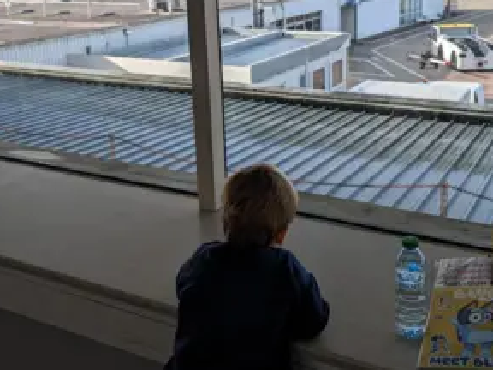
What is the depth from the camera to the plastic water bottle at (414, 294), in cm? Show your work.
Edges: (411, 236), (411, 339)
Actual size across the view ≈ 21.0 cm
Apparent size = 339 − 236 = 103 px
Focal length ≈ 700 px
Distance from the camera = focal length × actual size ÷ apparent size = 700 × 21.0 ÷ 103 = 142.7 cm
